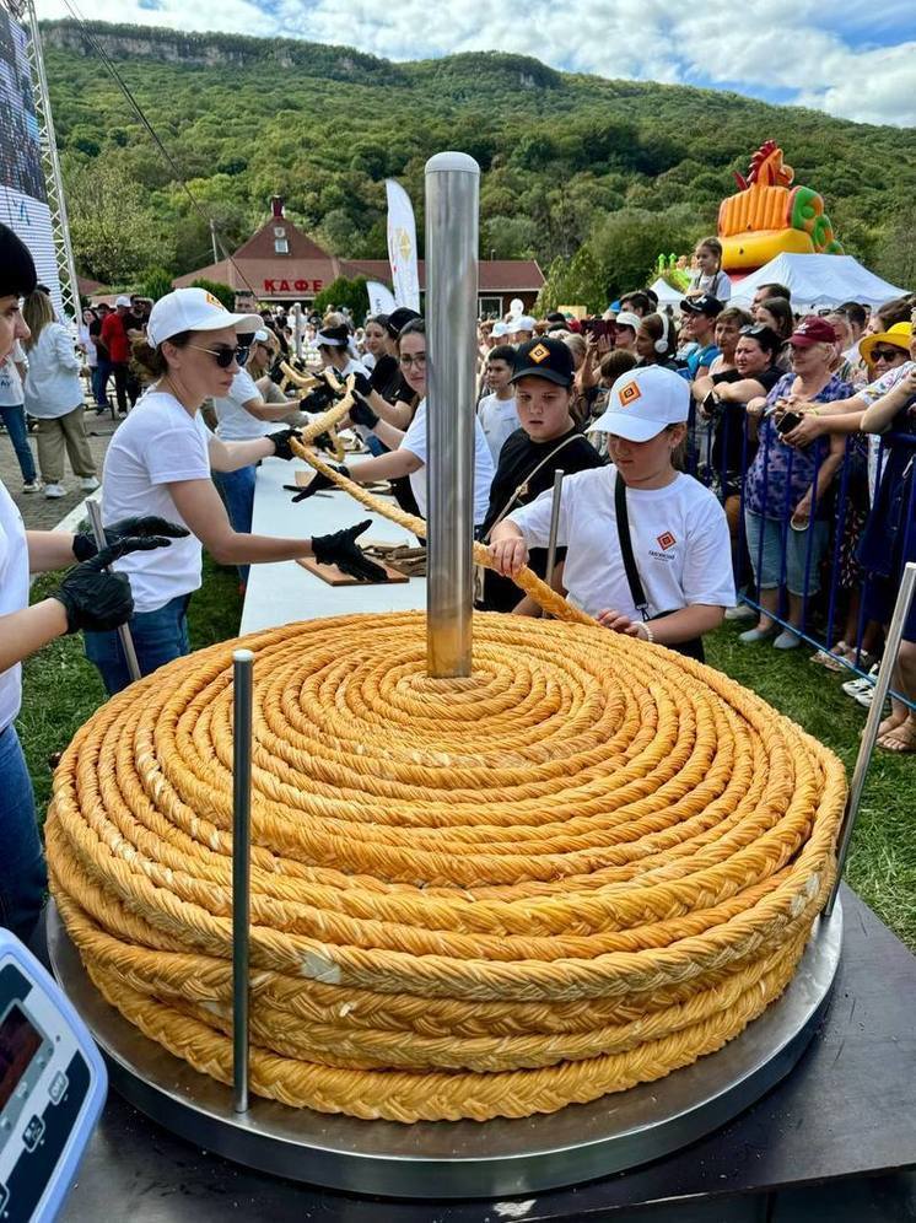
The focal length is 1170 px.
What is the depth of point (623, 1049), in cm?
138.8
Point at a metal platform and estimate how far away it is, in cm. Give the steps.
Pixel: (459, 1146)
Edge pixels: (140, 1109), (791, 1066)
Size in pixels = sqrt((791 - 140)^2 + (1109 - 1066)^2) = 652 px
Real size: about 76.2 cm
Depth = focal length * real size / size in pixels = 1170 * 76.2 / 652 = 136.7 cm
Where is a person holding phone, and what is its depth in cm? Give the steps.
Pixel: (792, 484)
Edge pixels: (775, 646), (812, 314)
Size in pixels = sqrt((812 - 775)^2 + (646 - 314)^2) = 334 px
Real size: about 139.7 cm
Depth = focal length * real size / size in pixels = 1170 * 139.7 / 334 = 489.4 cm
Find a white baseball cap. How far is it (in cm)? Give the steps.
Pixel: (194, 316)
Edge pixels: (128, 303), (259, 314)
Size in pixels = sqrt((259 - 128)^2 + (314 - 303)^2) = 131 px
Real size: about 30.8 cm
Depth = focal length * real size / size in pixels = 1170 * 30.8 / 131 = 275.1 cm
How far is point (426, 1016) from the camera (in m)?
1.335
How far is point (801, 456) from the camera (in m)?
4.843
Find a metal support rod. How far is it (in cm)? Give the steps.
Pixel: (448, 407)
Edge pixels: (448, 675), (452, 152)
Size in pixels = sqrt((452 - 448)^2 + (675 - 152)^2) = 523 px
Real size: about 72.7 cm
Depth = focal length * real size / size in pixels = 1170 * 72.7 / 523 = 162.6 cm
